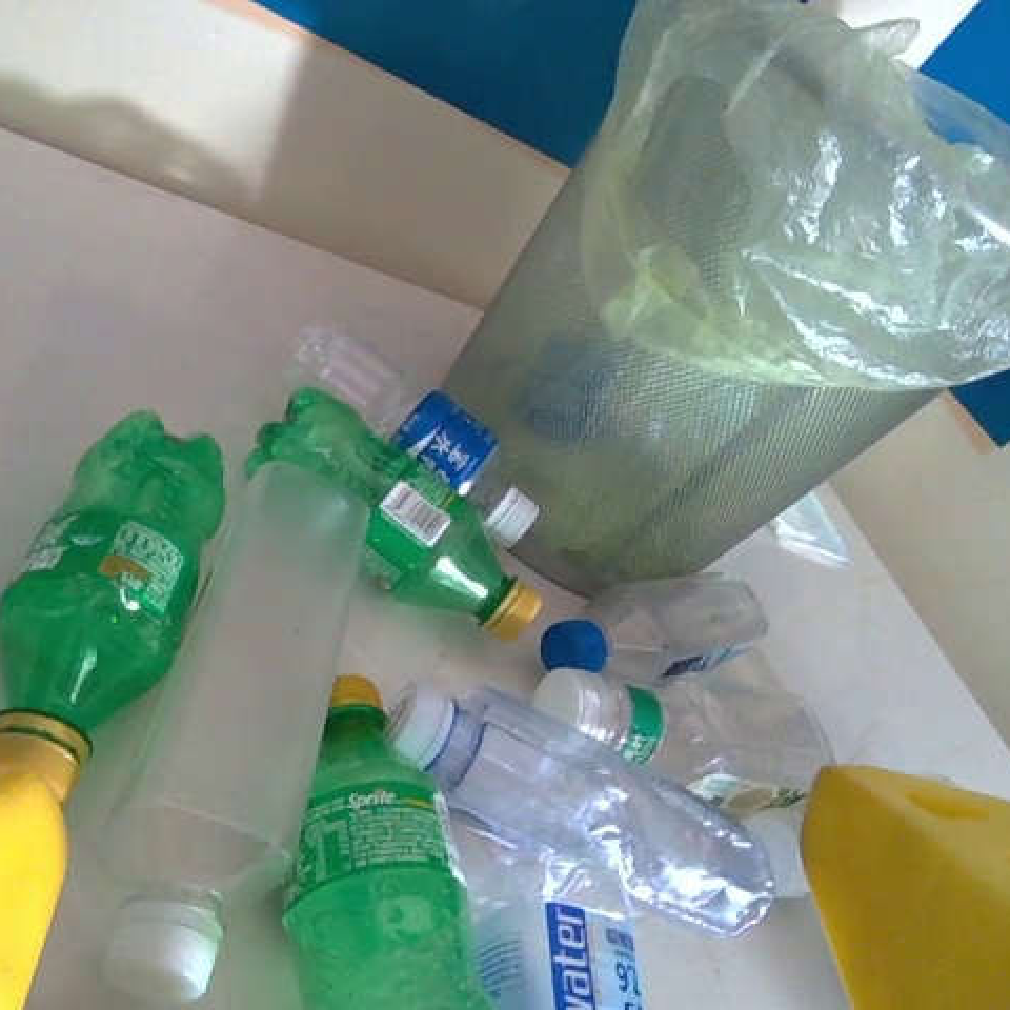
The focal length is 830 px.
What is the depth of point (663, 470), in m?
0.432
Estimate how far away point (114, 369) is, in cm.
42.8
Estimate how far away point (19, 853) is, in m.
0.086
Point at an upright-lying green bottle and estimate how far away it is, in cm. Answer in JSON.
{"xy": [428, 548], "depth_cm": 38.3}
